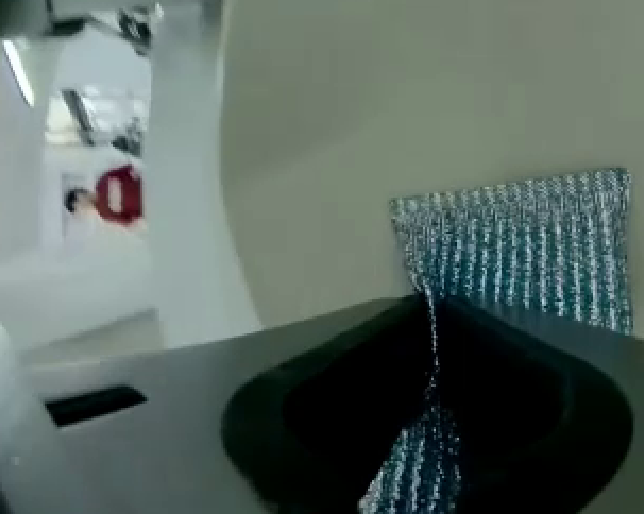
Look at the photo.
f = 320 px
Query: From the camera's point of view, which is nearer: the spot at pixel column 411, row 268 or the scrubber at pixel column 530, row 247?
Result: Closer: the scrubber at pixel column 530, row 247
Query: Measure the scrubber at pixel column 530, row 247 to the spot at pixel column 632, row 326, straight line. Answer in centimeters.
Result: approx 5.2 cm
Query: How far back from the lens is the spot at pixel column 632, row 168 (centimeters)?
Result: Depth: 6.2 cm.
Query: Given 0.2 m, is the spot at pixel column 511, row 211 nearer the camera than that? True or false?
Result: true
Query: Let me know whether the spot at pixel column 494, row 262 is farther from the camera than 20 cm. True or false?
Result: false
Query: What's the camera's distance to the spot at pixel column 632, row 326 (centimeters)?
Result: It's roughly 8.6 cm from the lens.
